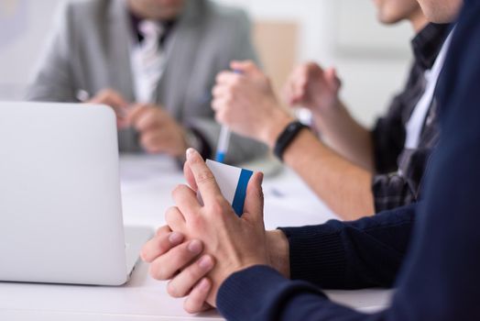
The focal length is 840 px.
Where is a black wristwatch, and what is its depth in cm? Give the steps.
Location: (288, 138)
Edges: (275, 154), (299, 121)
Size in pixels = sqrt((299 - 275)**2 + (154 - 121)**2) = 41 px
True size ~ 5.8 cm
Depth = focal length * true size / size in pixels = 840 * 5.8 / 41 = 118.8 cm
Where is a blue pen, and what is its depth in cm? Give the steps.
Location: (223, 140)
Edges: (219, 161), (237, 71)
Size in pixels = sqrt((237 - 219)**2 + (161 - 71)**2) = 92 px
True size ~ 15.7 cm
Depth = focal length * true size / size in pixels = 840 * 15.7 / 92 = 143.3 cm
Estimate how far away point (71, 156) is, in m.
0.817
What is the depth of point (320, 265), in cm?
87.8
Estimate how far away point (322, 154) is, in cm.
114.8
